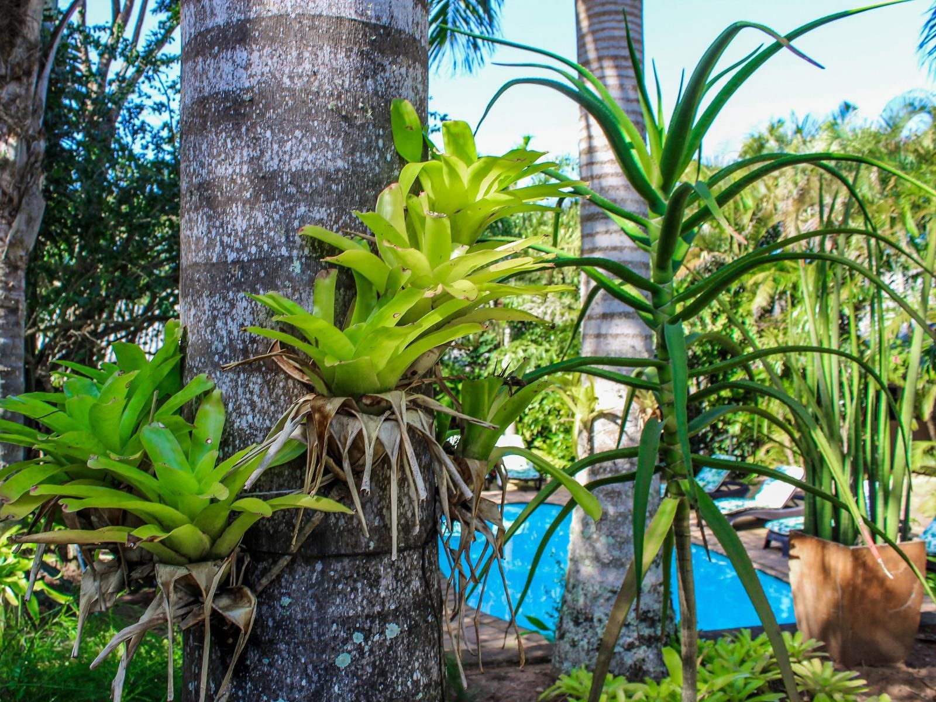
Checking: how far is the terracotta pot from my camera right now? Around 354 cm.
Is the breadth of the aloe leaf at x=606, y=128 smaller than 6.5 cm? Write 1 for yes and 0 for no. 1
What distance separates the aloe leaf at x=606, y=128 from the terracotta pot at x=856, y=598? Around 226 cm.
